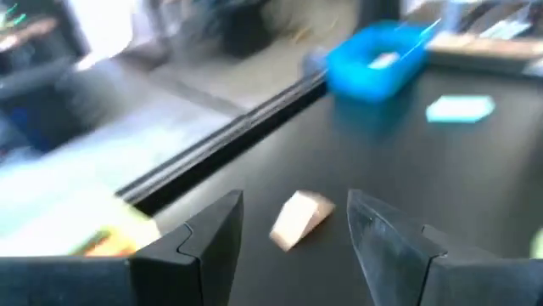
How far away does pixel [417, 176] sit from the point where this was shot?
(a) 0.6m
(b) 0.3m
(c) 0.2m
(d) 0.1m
b
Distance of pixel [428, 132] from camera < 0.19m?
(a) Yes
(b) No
b
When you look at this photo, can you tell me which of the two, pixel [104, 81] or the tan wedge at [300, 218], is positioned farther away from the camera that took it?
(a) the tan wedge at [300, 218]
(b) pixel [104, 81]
b
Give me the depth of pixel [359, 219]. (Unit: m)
0.1m
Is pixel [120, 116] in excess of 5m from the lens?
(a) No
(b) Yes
a
